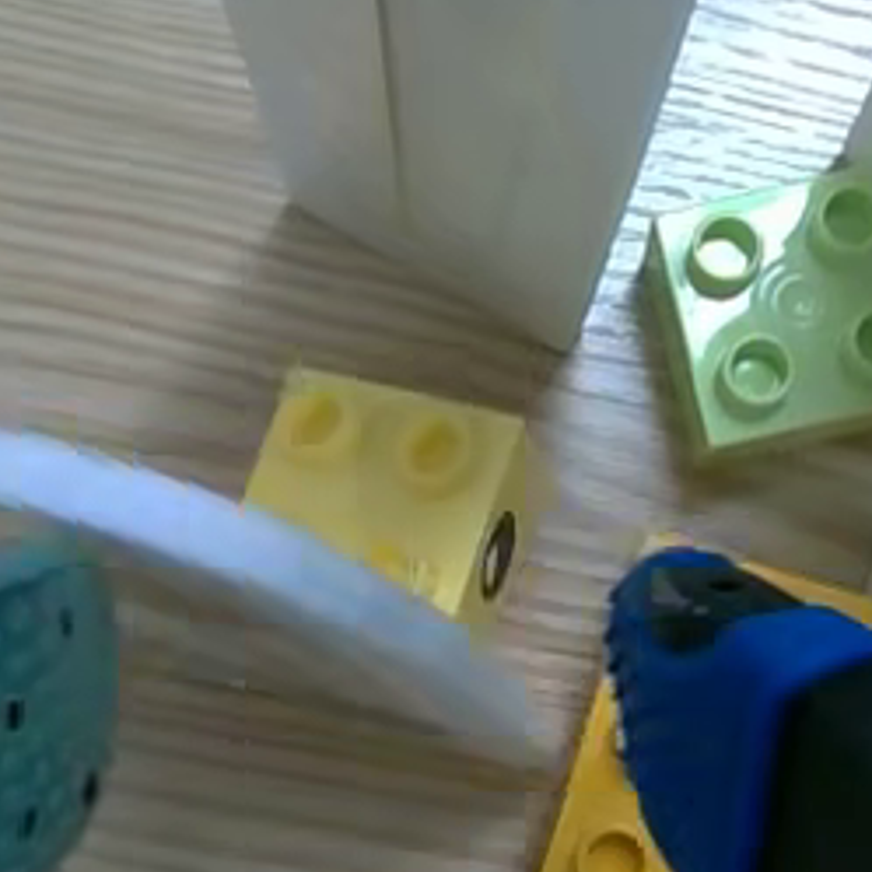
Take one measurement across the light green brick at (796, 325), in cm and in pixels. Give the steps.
True size ≈ 3.3 cm
Edges: (765, 189), (822, 435)
Size in the image = √((822 - 765)² + (435 - 189)²) = 253 px
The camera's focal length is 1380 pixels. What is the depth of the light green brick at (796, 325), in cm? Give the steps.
Distance from the camera = focal length · true size / size in the image = 1380 · 3.3 / 253 = 18.0 cm
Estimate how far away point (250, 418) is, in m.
0.20
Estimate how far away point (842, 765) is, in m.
0.11
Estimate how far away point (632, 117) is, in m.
0.13
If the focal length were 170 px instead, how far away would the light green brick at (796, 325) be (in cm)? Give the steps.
Distance from the camera = focal length · true size / size in the image = 170 · 3.3 / 253 = 2.2 cm
